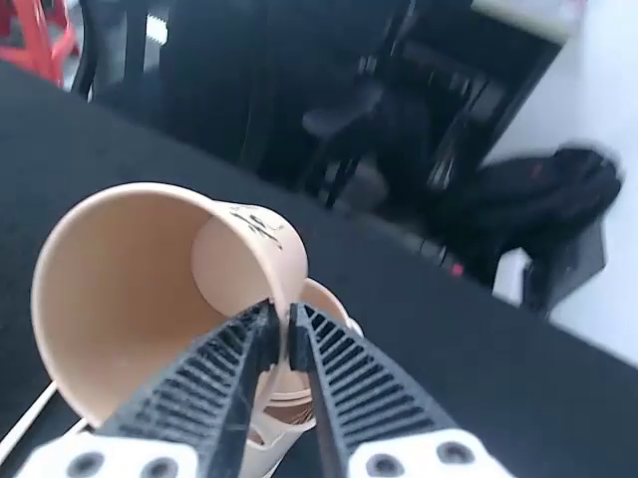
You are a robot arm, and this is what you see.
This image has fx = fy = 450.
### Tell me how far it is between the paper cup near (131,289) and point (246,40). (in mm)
approximately 579 mm

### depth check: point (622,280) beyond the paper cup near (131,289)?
yep

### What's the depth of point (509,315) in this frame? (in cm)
approximately 47.1 cm

